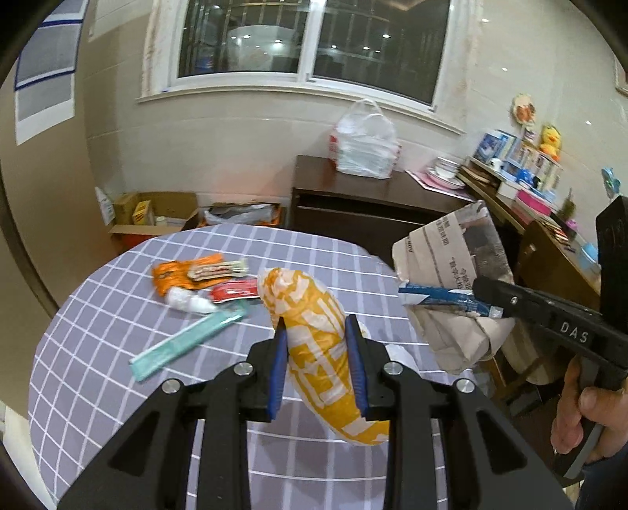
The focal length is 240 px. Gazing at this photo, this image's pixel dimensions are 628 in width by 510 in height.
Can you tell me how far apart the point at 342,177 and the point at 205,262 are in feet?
2.16

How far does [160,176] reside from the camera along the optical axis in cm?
102.8

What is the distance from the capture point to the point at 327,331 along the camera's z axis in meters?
0.10

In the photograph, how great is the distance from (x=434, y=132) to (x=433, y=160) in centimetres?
14.9

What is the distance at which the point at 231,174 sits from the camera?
3.497 feet

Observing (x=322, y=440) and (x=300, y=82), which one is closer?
(x=322, y=440)

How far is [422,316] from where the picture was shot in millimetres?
198

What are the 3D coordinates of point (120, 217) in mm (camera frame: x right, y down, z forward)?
(-1002, -229, 923)

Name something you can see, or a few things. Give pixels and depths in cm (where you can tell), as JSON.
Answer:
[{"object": "open cardboard box", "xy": [157, 212], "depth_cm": 113.5}, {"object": "teal strip", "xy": [187, 345], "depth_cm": 21.2}, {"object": "round tabletop", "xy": [98, 353]}, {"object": "small white tube", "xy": [188, 303], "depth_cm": 23.9}, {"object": "crumpled yellow-and-white wrapper", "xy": [314, 345], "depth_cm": 10.3}, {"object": "orange wrapper", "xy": [177, 273], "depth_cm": 26.8}]

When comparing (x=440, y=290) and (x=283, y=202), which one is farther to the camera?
(x=283, y=202)

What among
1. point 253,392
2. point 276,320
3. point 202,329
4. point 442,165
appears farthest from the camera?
point 442,165

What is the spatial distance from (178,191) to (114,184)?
1.573 feet

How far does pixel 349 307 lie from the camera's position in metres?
0.29

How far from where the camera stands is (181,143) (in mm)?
935

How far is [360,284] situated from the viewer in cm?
32.8

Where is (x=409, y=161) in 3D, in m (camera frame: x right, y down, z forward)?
(0.459, -0.495, 1.052)

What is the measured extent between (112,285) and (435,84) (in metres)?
1.42

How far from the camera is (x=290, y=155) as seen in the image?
3.356 feet
